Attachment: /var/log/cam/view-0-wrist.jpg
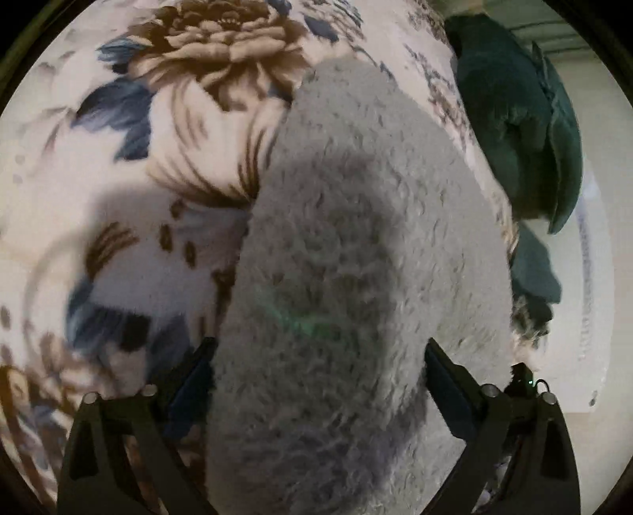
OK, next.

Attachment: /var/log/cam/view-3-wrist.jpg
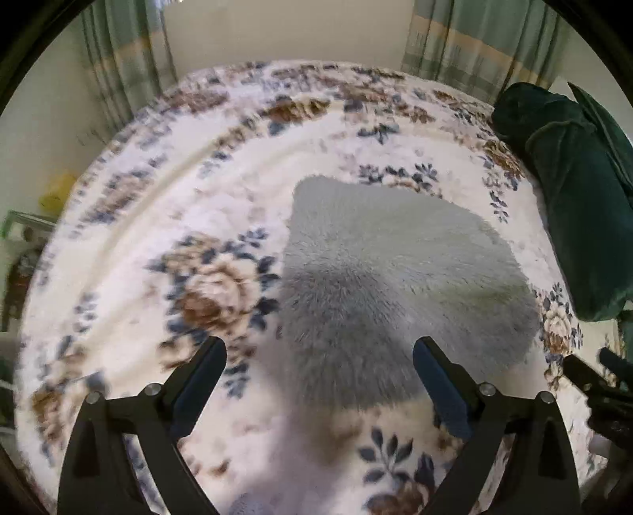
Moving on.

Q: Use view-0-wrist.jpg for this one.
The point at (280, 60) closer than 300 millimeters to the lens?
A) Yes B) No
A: A) Yes
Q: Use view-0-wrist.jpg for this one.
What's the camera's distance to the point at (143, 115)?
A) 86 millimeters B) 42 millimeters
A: A) 86 millimeters
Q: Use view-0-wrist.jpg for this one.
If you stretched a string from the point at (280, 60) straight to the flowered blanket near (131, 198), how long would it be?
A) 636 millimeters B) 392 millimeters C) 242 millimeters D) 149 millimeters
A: D) 149 millimeters
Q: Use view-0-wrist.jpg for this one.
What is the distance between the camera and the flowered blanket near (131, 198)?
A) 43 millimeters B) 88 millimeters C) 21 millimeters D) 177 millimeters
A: B) 88 millimeters
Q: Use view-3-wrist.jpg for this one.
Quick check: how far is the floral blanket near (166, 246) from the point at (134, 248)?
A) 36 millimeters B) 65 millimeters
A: B) 65 millimeters
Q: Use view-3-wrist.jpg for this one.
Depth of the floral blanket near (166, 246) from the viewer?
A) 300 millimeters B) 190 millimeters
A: A) 300 millimeters
